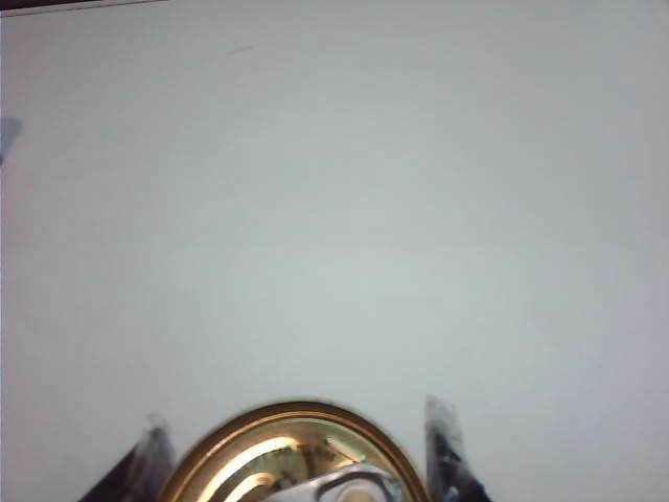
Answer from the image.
Is there a plain white table in this image? Answer yes or no. yes
Please tell me the depth of the surface at column 38, row 409 as seen from the camera. 18cm
